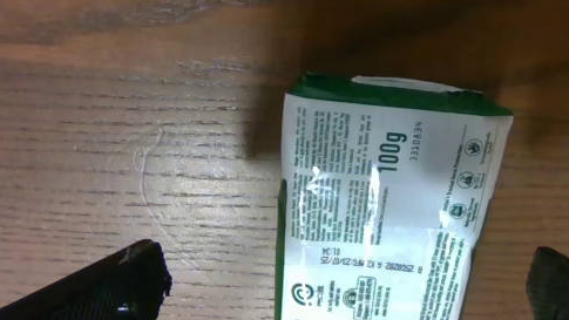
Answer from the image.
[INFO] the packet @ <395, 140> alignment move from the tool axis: 13 millimeters right and 33 millimeters up
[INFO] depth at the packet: 90 millimeters
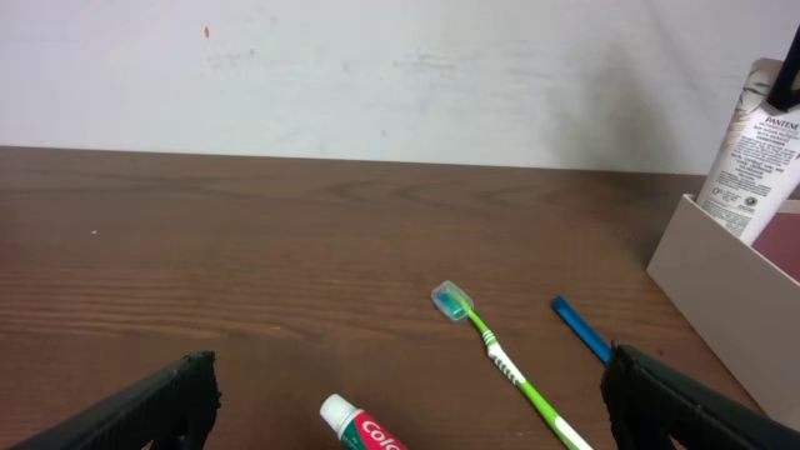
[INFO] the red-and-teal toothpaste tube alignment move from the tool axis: 29 millimeters left and 135 millimeters down
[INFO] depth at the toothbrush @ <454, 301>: 347 millimeters
